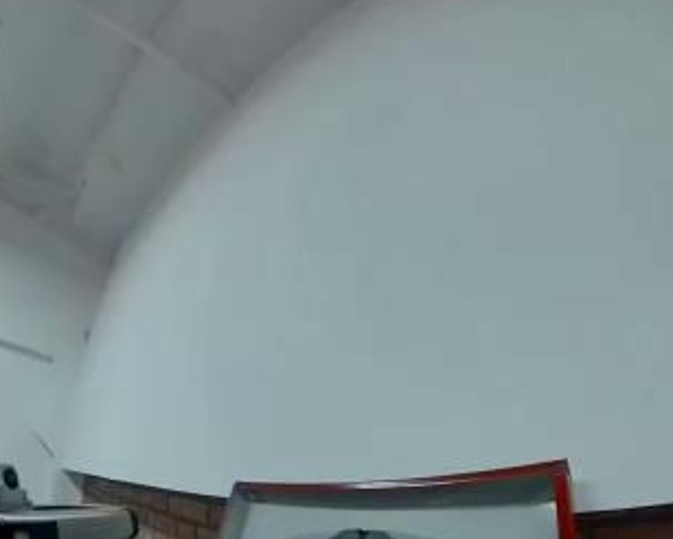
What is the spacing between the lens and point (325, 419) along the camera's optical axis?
33.7cm

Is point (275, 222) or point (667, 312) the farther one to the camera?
point (275, 222)

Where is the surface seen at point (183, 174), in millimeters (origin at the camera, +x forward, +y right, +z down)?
(1781, -826, -537)

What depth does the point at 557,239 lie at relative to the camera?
26.0 cm

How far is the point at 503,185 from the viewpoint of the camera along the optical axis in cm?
33.1

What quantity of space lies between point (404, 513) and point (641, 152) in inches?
15.52

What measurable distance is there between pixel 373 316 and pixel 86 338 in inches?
107.07

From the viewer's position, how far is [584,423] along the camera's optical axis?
0.572 feet

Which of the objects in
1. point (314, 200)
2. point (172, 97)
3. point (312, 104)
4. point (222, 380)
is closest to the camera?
point (222, 380)

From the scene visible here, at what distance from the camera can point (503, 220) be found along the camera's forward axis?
30.9 cm

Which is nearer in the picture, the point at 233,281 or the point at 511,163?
the point at 511,163

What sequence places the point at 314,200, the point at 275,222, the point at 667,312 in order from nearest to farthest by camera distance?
the point at 667,312 → the point at 314,200 → the point at 275,222

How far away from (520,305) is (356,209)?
0.948 ft

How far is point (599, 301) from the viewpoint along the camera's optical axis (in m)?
0.210

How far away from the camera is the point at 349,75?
2.627 feet

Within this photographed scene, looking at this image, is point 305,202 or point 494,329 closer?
point 494,329

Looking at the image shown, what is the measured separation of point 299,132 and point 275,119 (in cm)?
26.3

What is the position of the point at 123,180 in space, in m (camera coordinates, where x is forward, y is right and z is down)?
(2.137, -1.431, -0.653)

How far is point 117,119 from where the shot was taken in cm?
177.8

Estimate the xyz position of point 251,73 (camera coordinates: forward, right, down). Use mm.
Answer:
(1609, -427, -983)

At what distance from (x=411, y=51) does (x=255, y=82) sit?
4.037 ft

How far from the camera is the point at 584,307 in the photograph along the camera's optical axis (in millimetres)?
216

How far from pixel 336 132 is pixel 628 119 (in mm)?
511
